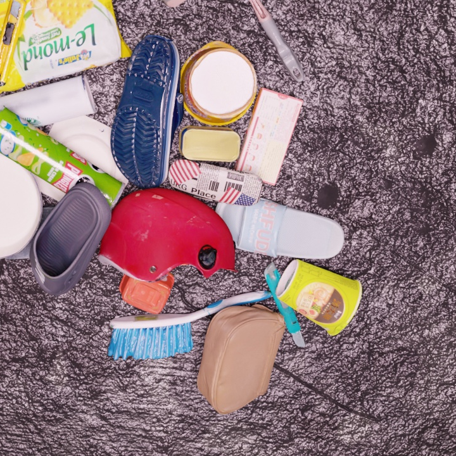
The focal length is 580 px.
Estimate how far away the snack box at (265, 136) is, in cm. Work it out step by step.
Opposite edges: (282, 93), (255, 175)
True size across the line of sight ~ 15.2 cm
Apparent size = sqrt((282 - 255)**2 + (175 - 93)**2) = 86 px
Depth = focal length * true size / apparent size = 580 * 15.2 / 86 = 102.5 cm
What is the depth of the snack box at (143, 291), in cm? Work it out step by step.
Opposite edges: (119, 286), (173, 286)
True size across the line of sight ~ 9.8 cm
Apparent size = 173 - 119 = 54 px
Depth = focal length * true size / apparent size = 580 * 9.8 / 54 = 105.3 cm
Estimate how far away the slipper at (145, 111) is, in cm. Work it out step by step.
Opposite edges: (168, 38), (131, 183)
True size across the line of sight ~ 25.4 cm
Apparent size = sqrt((168 - 131)**2 + (183 - 38)**2) = 150 px
Depth = focal length * true size / apparent size = 580 * 25.4 / 150 = 98.2 cm
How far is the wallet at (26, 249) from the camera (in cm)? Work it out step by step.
Opposite edges: (53, 205), (12, 259)
True size across the line of sight ~ 12.5 cm
Apparent size = sqrt((53 - 12)**2 + (259 - 205)**2) = 68 px
Depth = focal length * true size / apparent size = 580 * 12.5 / 68 = 106.6 cm
